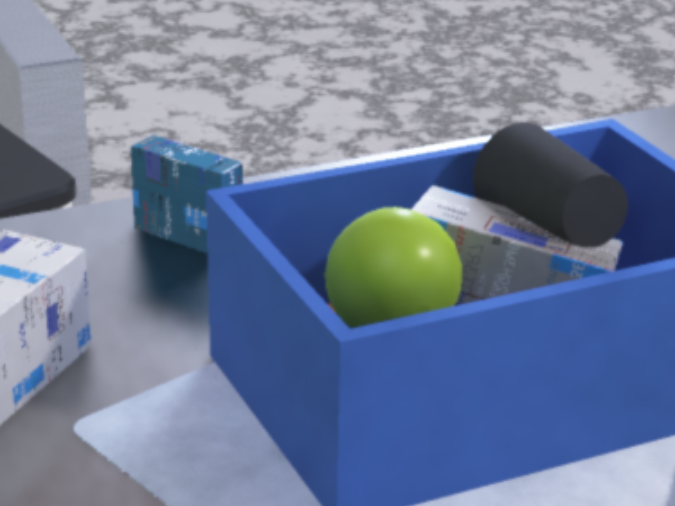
What's the distance from my viewpoint to pixel (54, 281)?
Answer:
40.8 inches
Which sits in front relative to the camera, pixel (17, 108) or the cup at (549, 186)?
Answer:
the cup at (549, 186)
Compute the depth of pixel (641, 490) in camera coordinates.
Answer:
37.8 inches
How far off is pixel (623, 135) from whoever took this picture?
Answer:
44.0 inches
What's the range from the camera to pixel (522, 409)?
Answer:
37.3 inches
the depth at pixel (416, 256)?
Answer:
36.7 inches
the depth at pixel (665, 337)?
Answer:
38.2 inches
